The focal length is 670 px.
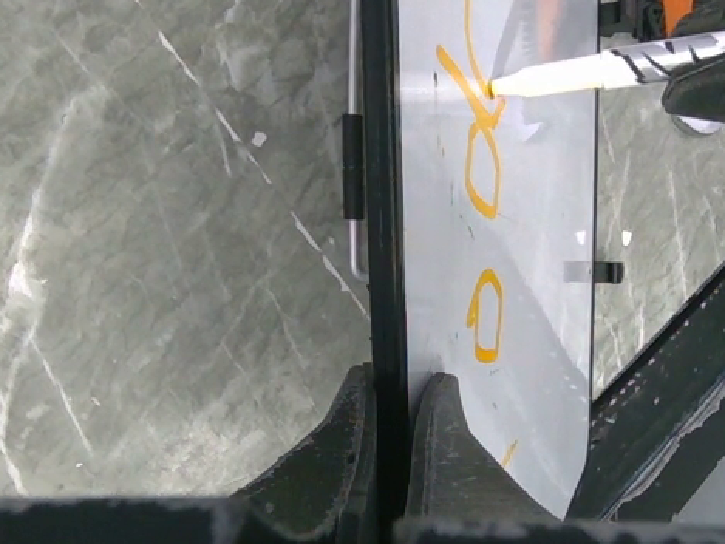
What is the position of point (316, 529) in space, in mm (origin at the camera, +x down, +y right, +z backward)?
(26, -5, -67)

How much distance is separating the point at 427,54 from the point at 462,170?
3.3cm

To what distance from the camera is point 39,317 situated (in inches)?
11.79

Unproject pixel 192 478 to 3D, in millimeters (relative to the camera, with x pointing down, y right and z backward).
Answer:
(100, -81, -328)

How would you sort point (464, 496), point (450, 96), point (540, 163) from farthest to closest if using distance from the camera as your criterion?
point (540, 163)
point (450, 96)
point (464, 496)

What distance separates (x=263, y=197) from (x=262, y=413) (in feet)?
0.352

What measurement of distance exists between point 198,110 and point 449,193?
197mm

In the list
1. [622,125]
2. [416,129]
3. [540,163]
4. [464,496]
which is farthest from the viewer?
[622,125]

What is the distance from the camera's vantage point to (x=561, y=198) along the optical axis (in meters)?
0.273

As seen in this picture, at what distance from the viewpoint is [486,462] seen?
92 millimetres

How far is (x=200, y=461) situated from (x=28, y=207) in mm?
137

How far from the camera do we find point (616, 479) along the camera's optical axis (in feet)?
1.419

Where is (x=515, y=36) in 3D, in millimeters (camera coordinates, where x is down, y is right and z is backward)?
(-74, 48, -208)

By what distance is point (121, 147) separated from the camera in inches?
12.11

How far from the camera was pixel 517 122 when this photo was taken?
0.211m

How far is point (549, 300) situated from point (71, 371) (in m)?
0.209

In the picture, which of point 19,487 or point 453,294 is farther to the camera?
point 19,487

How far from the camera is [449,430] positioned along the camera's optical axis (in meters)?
0.104

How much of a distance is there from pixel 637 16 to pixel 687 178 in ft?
0.373

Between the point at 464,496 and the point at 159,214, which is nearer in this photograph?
the point at 464,496

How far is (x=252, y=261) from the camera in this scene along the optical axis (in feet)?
1.090

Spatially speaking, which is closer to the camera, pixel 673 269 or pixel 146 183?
pixel 146 183

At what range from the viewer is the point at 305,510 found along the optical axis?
7.5 cm
